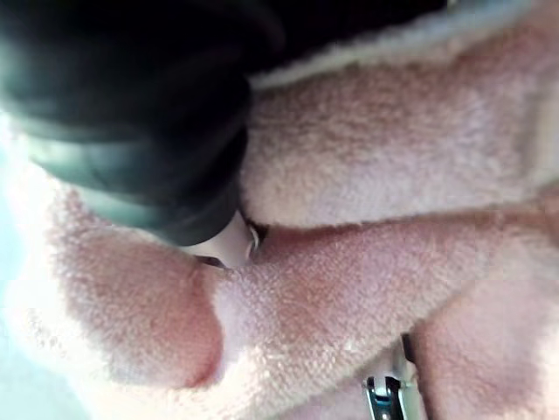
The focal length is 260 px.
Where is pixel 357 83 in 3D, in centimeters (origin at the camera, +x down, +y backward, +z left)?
(-5.0, -9.7, -3.2)

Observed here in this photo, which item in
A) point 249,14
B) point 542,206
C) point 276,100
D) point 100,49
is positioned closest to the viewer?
point 100,49

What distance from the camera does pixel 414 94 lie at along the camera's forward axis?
0.085 meters

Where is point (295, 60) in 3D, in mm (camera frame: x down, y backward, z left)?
(-39, -64, -6)

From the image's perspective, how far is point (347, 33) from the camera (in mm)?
67

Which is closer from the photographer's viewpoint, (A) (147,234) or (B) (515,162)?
(A) (147,234)

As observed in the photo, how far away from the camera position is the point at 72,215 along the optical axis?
0.252 ft

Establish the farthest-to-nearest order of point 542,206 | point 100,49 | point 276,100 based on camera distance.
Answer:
point 542,206 > point 276,100 > point 100,49

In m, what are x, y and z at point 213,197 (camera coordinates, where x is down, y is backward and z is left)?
(-0.006, -0.069, 0.015)

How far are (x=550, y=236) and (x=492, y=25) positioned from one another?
0.283 feet

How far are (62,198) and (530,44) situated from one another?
12.9 centimetres

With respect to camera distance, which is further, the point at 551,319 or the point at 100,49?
the point at 551,319

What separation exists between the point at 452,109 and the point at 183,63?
0.079m

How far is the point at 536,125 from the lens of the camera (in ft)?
0.311

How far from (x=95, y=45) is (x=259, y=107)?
5.8 cm

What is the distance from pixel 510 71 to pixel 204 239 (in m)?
0.097

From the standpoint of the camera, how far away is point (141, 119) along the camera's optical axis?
0.038 metres

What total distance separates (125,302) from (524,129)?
0.161 m

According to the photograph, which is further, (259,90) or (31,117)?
(259,90)

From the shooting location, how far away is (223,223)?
3.14 inches

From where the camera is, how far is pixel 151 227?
0.070 meters

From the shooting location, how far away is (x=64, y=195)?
0.078 m

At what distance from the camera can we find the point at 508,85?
72 mm
